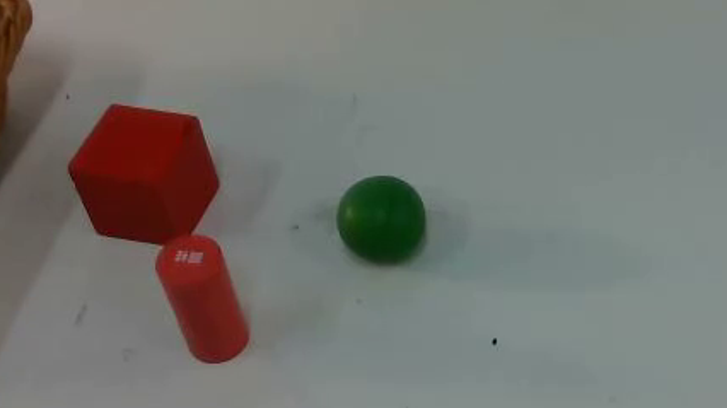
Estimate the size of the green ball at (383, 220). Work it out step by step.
Real size ~ 4.3 cm
Endpoints: (337, 220), (425, 220)
Size in pixels = 425 - 337 = 88 px
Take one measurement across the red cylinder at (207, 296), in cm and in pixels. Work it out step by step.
Real size ~ 2.7 cm
Endpoints: (174, 310), (233, 286)
Size in pixels = sqrt((233 - 174)**2 + (310 - 286)**2) = 64 px
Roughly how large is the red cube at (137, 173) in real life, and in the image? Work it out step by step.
Real size ~ 7.6 cm
Endpoints: (69, 164), (217, 185)
Size in pixels = sqrt((217 - 69)**2 + (185 - 164)**2) = 149 px
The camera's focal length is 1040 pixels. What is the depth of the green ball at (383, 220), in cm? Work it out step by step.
Distance = focal length * real size / size in pixels = 1040 * 4.3 / 88 = 50.8 cm
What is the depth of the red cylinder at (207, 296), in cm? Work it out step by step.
Distance = focal length * real size / size in pixels = 1040 * 2.7 / 64 = 43.9 cm
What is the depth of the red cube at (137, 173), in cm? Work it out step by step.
Distance = focal length * real size / size in pixels = 1040 * 7.6 / 149 = 53.0 cm
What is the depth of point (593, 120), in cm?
59.9
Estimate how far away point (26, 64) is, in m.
0.643
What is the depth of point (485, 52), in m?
0.642
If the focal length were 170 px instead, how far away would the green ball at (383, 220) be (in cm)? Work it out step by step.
Distance = focal length * real size / size in pixels = 170 * 4.3 / 88 = 8.3 cm
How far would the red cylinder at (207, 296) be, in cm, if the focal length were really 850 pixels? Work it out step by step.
Distance = focal length * real size / size in pixels = 850 * 2.7 / 64 = 35.9 cm
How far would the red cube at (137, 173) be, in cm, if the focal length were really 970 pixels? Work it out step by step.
Distance = focal length * real size / size in pixels = 970 * 7.6 / 149 = 49.5 cm
